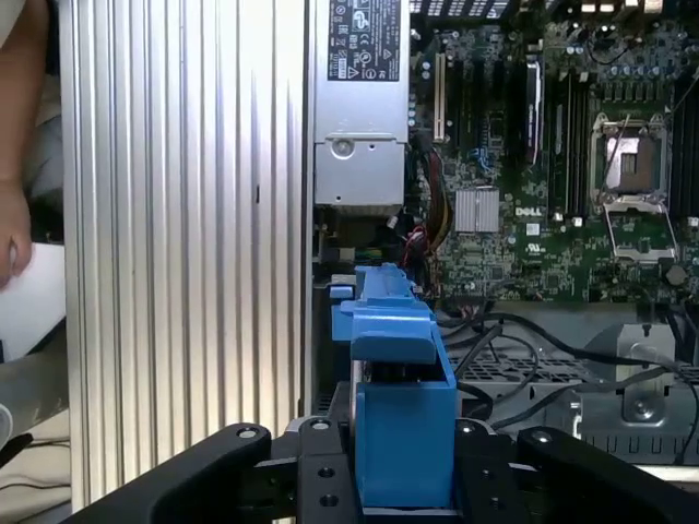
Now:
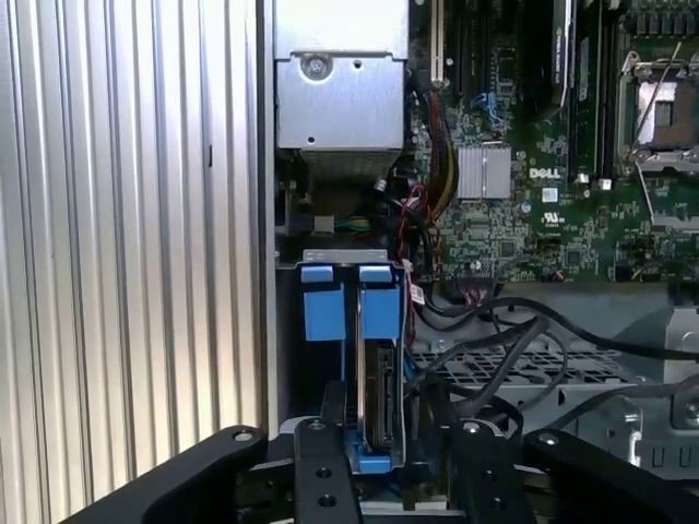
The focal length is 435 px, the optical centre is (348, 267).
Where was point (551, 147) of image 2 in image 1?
[533, 191]
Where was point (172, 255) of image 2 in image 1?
[225, 273]
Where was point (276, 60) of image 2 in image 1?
[315, 143]
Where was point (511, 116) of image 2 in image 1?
[501, 165]
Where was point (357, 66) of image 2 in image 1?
[371, 147]
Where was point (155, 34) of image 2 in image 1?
[218, 99]
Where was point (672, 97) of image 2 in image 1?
[635, 150]
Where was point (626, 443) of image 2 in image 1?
[571, 424]
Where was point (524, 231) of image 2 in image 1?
[511, 259]
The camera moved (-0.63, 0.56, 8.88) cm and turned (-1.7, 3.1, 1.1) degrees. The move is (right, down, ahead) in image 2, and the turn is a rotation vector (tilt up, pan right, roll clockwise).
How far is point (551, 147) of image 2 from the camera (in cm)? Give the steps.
In image 1: (533, 191)
Lens distortion: small
With the camera's turn undone = (533, 191) rotated by (1.7, -3.1, -1.1) degrees = (505, 176)
Parallax in x = 505 − 551 = -46 px
Pixels from centre = 505 − 348 = 157 px
Depth = (focal length × move right − pixels from centre × move ahead) ÷ parallax = (435 × (-0.63) − 157 × 8.88) ÷ (-46) = (-274.05 − 1394.16) ÷ (-46) = -1668.21 ÷ (-46) = 36.3 cm
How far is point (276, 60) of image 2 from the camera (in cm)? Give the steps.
In image 1: (315, 143)
Lens distortion: small
With the camera's turn undone = (315, 143) rotated by (1.7, -3.1, -1.1) degrees = (288, 129)
Parallax in y = 129 − 60 = 69 px
Pixels from centre = 129 − 267 = -138 px
Depth = (focal length × move down − pixels from centre × move ahead) ÷ parallax = (435 × 0.56 − (-138) × 8.88) ÷ 69 = (243.6 − (-1225.44)) ÷ 69 = 1469.04 ÷ 69 = 21.3 cm
